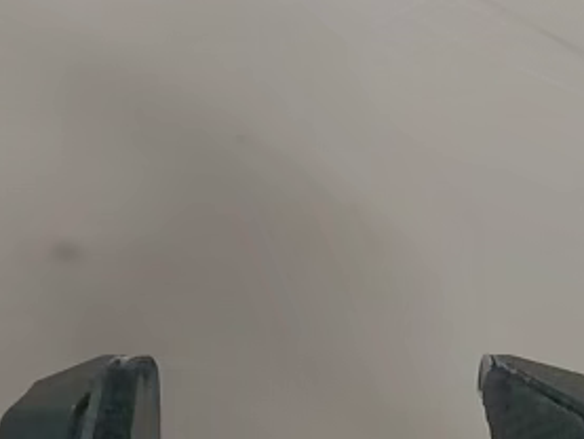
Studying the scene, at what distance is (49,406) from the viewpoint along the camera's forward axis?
2.86 inches

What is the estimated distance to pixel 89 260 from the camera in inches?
6.39

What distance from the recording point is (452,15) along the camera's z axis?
236 millimetres

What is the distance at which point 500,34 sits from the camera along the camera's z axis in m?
0.235

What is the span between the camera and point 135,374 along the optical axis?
0.258ft

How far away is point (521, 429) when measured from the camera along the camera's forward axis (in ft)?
0.292
